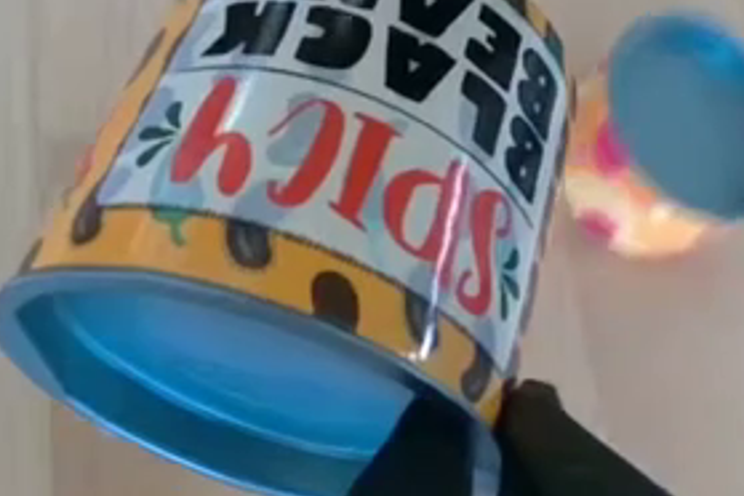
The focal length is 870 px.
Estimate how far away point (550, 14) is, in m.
0.28
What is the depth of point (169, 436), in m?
0.13
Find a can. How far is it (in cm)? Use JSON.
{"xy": [273, 281], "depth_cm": 8.2}
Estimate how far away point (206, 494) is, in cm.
20.0
